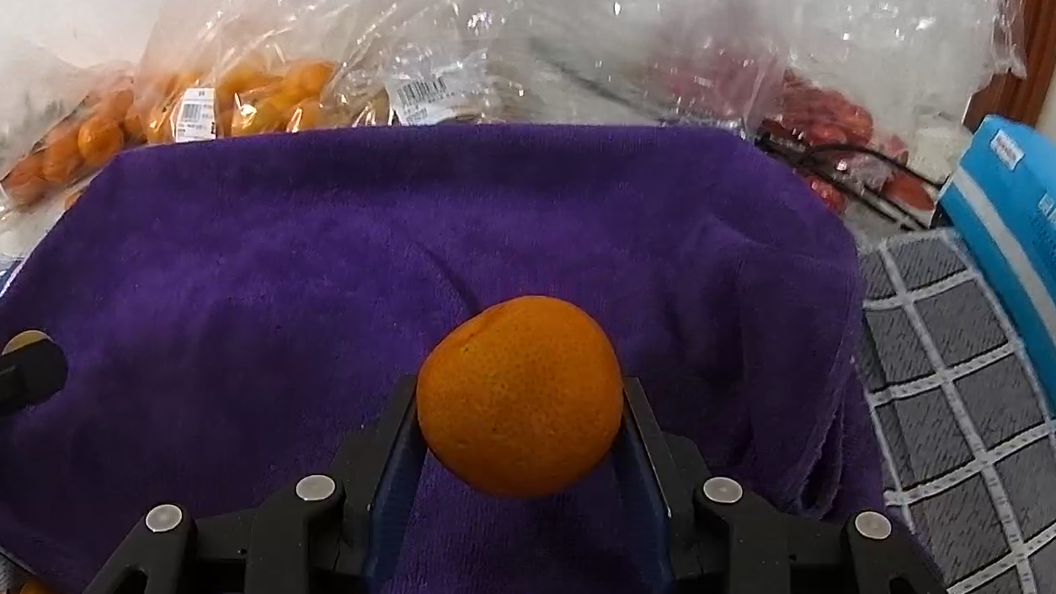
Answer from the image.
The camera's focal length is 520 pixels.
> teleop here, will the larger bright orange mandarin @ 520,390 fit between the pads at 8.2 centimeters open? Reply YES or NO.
YES.
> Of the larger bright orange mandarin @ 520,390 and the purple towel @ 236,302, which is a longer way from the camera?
Looks like the purple towel.
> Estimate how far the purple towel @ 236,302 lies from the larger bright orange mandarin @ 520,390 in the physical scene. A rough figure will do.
Best guess: 15 centimeters.
